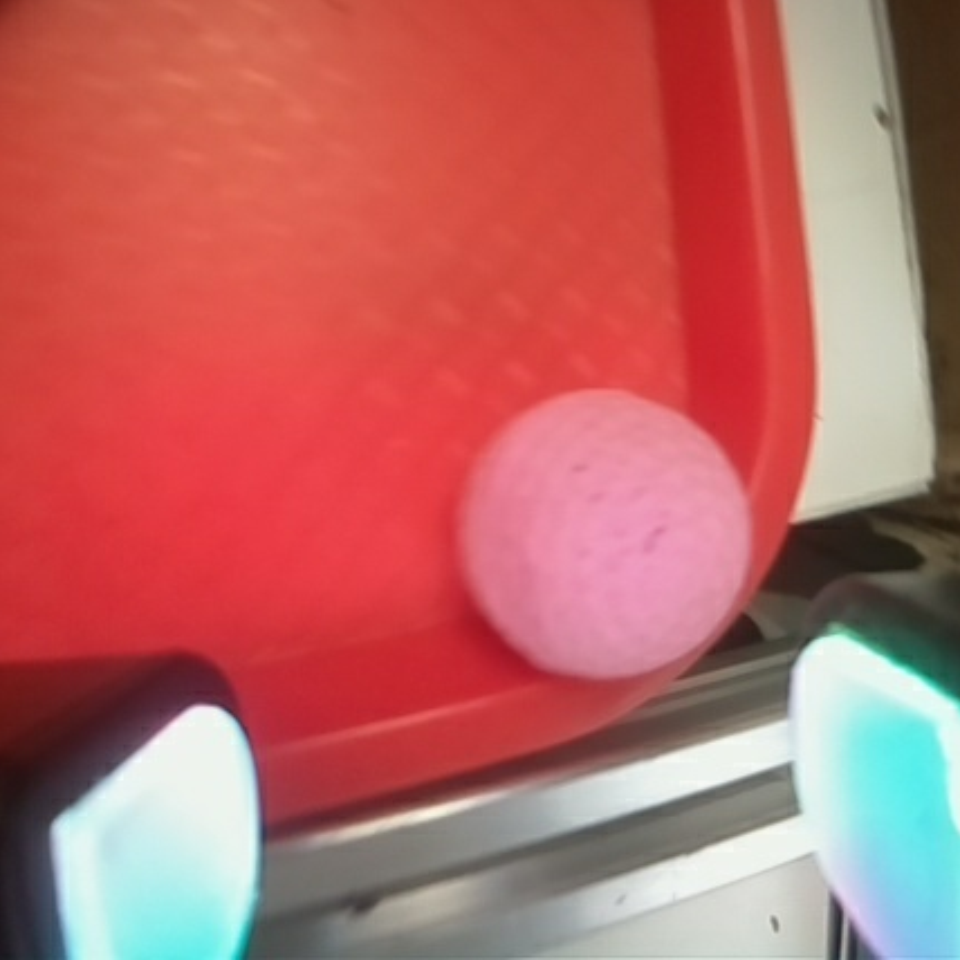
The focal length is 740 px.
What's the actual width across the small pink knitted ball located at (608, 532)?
Approx. 4.2 cm
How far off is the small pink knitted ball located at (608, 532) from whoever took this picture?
Approx. 9.4 cm
